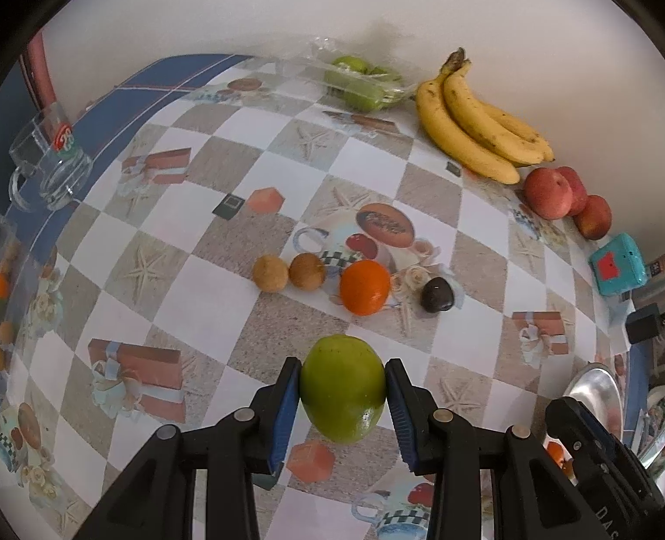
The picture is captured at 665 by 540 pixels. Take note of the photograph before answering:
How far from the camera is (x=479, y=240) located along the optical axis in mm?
237

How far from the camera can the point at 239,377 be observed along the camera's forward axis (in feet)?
0.52

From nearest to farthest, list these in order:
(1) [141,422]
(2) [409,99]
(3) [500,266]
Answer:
(1) [141,422] → (3) [500,266] → (2) [409,99]

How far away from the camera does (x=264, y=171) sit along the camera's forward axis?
0.23 m

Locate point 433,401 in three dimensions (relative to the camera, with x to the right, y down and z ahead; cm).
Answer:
(3.5, 4.5, 7.9)

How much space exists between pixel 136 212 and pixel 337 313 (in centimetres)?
20.8

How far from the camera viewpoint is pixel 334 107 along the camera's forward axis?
0.30m

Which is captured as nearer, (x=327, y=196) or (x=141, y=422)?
(x=141, y=422)

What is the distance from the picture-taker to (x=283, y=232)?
209 millimetres

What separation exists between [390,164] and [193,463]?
282 mm

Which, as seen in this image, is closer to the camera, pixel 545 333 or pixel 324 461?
pixel 324 461

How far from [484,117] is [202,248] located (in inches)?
12.97

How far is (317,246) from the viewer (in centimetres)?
20.8

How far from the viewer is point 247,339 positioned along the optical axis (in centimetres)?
17.1

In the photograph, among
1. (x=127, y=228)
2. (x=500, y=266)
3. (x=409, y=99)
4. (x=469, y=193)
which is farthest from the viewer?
(x=409, y=99)

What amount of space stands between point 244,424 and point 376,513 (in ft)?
0.48

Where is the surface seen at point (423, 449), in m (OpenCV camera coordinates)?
(0.026, 0.050, 0.059)

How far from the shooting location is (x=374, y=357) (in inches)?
4.13

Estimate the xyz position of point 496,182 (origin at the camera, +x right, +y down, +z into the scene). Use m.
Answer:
(0.214, -0.121, 0.292)

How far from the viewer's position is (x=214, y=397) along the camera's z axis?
0.15 meters

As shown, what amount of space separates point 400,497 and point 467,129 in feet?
1.23

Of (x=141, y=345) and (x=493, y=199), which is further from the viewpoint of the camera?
(x=493, y=199)

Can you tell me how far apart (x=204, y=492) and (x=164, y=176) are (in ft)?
0.90
